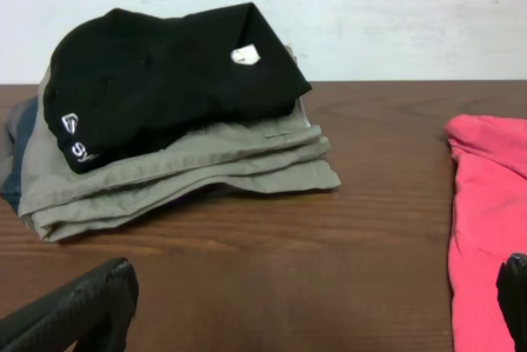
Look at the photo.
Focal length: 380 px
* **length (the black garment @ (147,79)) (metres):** 0.228
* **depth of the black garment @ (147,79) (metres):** 0.336
